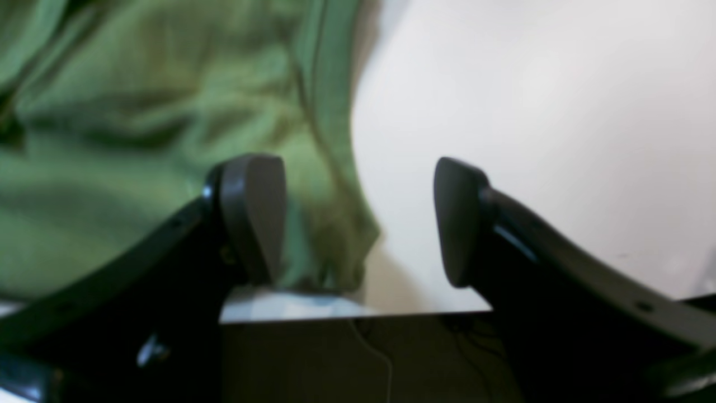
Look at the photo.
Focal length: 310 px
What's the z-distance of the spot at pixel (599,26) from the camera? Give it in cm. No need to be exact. 22
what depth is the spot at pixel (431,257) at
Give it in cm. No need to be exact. 18
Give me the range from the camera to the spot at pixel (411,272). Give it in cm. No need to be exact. 18
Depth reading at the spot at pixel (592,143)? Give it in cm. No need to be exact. 21
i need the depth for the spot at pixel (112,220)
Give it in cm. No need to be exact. 13
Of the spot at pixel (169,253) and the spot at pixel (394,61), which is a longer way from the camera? spot at pixel (394,61)
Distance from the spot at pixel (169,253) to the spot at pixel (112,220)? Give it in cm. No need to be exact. 9
